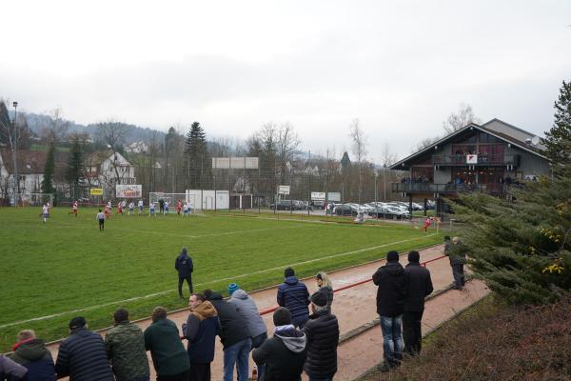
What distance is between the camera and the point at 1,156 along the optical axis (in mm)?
73500

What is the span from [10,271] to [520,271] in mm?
17211

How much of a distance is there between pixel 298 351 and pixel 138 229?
3095 centimetres

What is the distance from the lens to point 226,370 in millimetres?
7297

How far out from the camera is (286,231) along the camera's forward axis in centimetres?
3491

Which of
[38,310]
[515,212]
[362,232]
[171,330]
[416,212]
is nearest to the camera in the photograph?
[171,330]

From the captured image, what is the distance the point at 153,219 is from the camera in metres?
44.1

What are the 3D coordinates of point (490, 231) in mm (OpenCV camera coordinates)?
(4123, 832, 9883)

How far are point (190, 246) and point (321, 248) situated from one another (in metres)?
6.91

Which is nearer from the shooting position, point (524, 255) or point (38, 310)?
point (524, 255)

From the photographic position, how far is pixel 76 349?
18.6ft

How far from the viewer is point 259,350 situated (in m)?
5.57

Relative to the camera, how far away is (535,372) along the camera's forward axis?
4.89m

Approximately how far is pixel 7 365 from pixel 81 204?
6670cm

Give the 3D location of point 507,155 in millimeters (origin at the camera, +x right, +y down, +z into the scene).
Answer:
(20044, -3133, 44344)

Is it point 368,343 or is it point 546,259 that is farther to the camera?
point 368,343

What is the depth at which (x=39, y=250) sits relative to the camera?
23.4 metres

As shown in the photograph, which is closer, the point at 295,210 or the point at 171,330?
the point at 171,330

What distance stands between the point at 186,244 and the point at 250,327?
65.1 feet

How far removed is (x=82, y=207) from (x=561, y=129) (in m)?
57.5

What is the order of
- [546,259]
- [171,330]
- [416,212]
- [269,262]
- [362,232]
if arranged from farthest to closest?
[416,212] > [362,232] > [269,262] > [546,259] > [171,330]

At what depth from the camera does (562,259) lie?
7488mm

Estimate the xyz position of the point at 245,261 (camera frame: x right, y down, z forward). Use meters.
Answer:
(-1.74, 3.06, 21.20)
